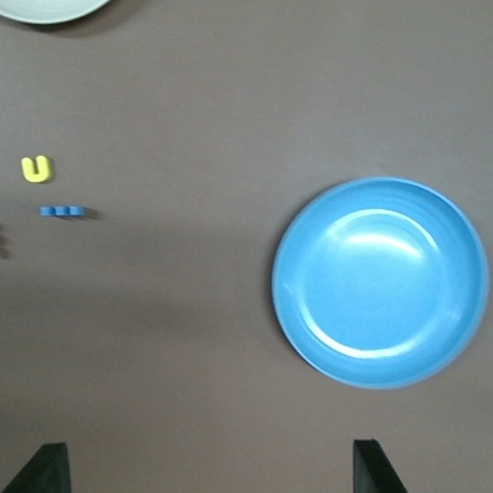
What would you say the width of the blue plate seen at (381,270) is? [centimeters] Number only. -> 19.7
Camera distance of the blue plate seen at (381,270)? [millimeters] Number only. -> 463
